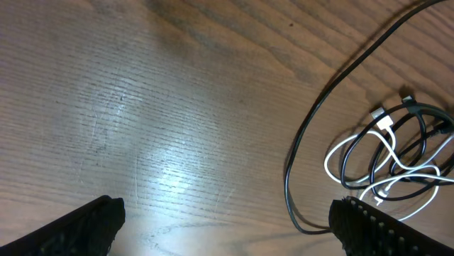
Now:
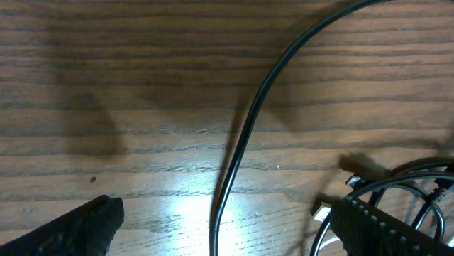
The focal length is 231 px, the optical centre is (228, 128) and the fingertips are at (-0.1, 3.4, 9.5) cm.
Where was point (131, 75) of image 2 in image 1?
out of view
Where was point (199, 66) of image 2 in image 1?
out of view
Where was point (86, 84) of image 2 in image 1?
out of view
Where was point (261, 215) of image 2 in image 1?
[348, 98]
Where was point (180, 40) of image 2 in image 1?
out of view
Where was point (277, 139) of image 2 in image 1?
[384, 55]
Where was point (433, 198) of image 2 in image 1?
[428, 136]
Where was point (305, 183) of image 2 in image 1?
[378, 91]
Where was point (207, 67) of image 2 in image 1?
out of view
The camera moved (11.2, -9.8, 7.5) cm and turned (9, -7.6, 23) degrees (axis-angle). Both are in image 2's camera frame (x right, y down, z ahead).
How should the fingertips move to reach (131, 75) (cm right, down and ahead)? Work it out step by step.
Match in image 1: out of view, so can't triangulate
Depth by eye ~ 10.7 cm
Right of the camera = (x - centre x) * depth / focal length = (131 - 228) * 10.7 / 231 = -4.5 cm
Down from the camera = (y - centre y) * depth / focal length = (75 - 128) * 10.7 / 231 = -2.5 cm
From the fingertips = (right, down, depth) - fingertips = (-4.5, -2.5, 10.7) - (-0.1, 3.4, 9.5) = (-4.4, -5.9, 1.2) cm
Between the fingers? no
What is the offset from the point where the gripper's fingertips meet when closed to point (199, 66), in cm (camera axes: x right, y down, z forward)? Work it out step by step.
Match in image 1: out of view, so can't triangulate
Depth by eye ~ 11.2 cm
Right of the camera = (x - centre x) * depth / focal length = (199 - 228) * 11.2 / 231 = -1.4 cm
Down from the camera = (y - centre y) * depth / focal length = (66 - 128) * 11.2 / 231 = -3.0 cm
From the fingertips = (right, down, depth) - fingertips = (-1.4, -3.0, 11.2) - (-0.1, 3.4, 9.5) = (-1.3, -6.4, 1.7) cm
Between the fingers? no
